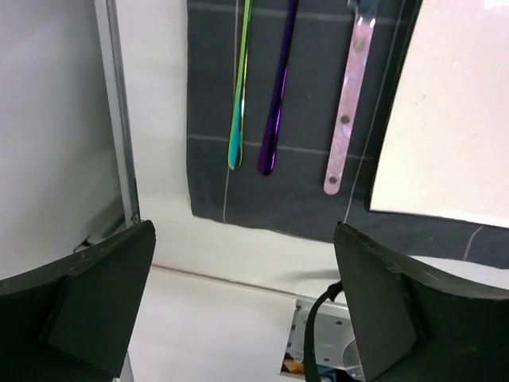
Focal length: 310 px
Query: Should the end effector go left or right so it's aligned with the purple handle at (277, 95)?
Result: Right.
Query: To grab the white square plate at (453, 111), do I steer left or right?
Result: Right.
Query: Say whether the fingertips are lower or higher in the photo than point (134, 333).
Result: Higher.
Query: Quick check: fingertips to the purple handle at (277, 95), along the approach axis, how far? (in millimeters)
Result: 108 mm.
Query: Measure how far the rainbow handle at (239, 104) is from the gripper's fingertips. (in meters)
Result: 0.110 m.
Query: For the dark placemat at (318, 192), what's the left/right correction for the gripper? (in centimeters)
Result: Right by 5.5 cm.
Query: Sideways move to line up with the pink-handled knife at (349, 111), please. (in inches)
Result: Right by 2.7 in.
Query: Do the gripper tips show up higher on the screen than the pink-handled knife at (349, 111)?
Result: No.
